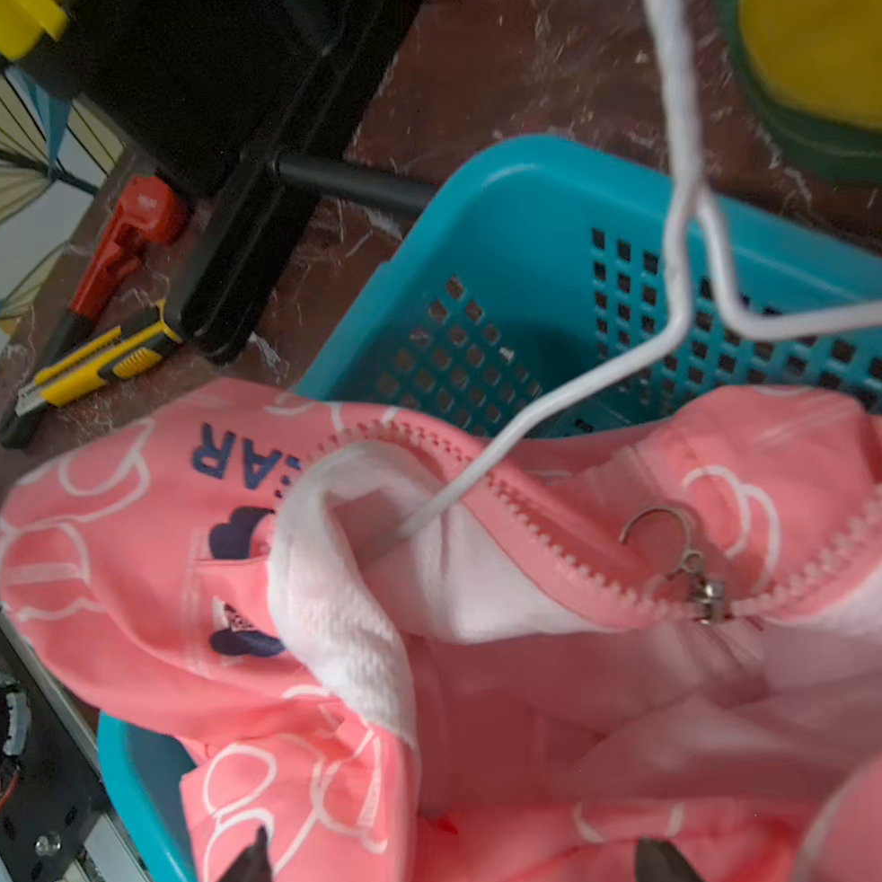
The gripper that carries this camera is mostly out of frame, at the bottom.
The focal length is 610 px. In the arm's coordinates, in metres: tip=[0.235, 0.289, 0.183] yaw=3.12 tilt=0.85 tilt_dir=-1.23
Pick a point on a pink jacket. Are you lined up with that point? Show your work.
Pink jacket: pixel (632, 744)
Going straight down, the gripper lands at: (528, 834)
Offset right in the image ≈ 0.020 m
Offset up in the image ≈ 0.017 m
Image right, in the arm's axes = (cos(yaw), sin(yaw)) = (cos(3.12), sin(3.12)) = (-1.000, 0.022)
Image up, in the arm's axes = (-sin(yaw), cos(yaw)) = (-0.022, -1.000)
Move = offset right × image right + offset up × image up = 0.020 × (-1.000, 0.022) + 0.017 × (-0.022, -1.000) = (-0.020, -0.017) m
Goal = tip + move = (0.235, 0.289) + (-0.020, -0.017) = (0.215, 0.272) m
Distance to move = √((-0.020)² + (-0.017)²) = 0.026 m
Lined up (within 0.02 m)? 0.026 ≥ 0.02, so no
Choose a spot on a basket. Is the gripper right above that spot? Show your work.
Basket: pixel (517, 229)
Going straight down, the gripper lands at: (528, 834)
Offset right in the image ≈ -0.008 m
Offset up in the image ≈ 0.186 m
Image right, in the arm's axes = (cos(yaw), sin(yaw)) = (cos(3.12), sin(3.12)) = (-1.000, 0.022)
Image up, in the arm's axes = (-sin(yaw), cos(yaw)) = (-0.022, -1.000)
Move = offset right × image right + offset up × image up = -0.008 × (-1.000, 0.022) + 0.186 × (-0.022, -1.000) = (0.004, -0.186) m
Goal = tip + move = (0.235, 0.289) + (0.004, -0.186) = (0.239, 0.103) m
Distance to move = √(0.004² + (-0.186)²) = 0.186 m
Lined up (within 0.02 m)? 0.186 ≥ 0.02, so no
